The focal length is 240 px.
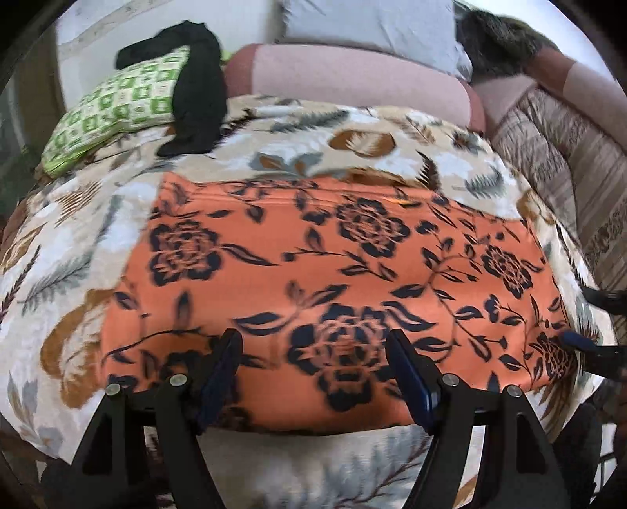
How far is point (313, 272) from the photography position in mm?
184

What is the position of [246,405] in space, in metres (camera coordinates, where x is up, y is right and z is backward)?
(-0.077, -0.038, -0.117)

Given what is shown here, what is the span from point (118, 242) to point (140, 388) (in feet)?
0.551

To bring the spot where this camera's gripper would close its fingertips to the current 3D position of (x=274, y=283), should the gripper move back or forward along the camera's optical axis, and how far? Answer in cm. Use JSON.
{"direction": "forward", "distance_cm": 4.1}

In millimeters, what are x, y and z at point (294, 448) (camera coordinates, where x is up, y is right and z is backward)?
(-116, -12, -124)

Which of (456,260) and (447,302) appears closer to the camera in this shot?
(447,302)

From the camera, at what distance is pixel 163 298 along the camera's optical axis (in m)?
0.152

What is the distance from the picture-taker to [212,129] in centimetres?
37.2

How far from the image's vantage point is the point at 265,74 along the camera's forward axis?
444 millimetres

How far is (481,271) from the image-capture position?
0.203 m

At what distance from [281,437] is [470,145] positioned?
73.6cm

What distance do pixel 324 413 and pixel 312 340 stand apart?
0.047m

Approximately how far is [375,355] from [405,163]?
364 mm

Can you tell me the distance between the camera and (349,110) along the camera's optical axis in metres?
0.481

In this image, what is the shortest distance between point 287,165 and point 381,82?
41.9 centimetres

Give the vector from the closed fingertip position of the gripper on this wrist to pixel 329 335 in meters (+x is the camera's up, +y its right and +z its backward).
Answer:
(-0.008, 0.011, -0.021)

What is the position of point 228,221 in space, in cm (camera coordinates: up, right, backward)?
(4.5, -7.9, -21.3)

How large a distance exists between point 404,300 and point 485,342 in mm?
82

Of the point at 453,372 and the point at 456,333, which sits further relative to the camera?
the point at 456,333

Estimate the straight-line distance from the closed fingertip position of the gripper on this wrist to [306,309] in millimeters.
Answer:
31

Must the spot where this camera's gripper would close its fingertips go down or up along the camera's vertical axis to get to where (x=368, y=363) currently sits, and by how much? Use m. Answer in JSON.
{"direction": "down", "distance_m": 0.025}

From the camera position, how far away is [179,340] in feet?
0.453

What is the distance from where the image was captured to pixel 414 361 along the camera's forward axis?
0.280 feet

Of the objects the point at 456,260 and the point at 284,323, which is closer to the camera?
the point at 284,323

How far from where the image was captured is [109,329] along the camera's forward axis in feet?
0.418

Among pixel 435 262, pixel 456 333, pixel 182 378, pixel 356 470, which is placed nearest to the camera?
pixel 182 378

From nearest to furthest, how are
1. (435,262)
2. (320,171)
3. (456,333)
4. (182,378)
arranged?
(182,378) < (456,333) < (435,262) < (320,171)
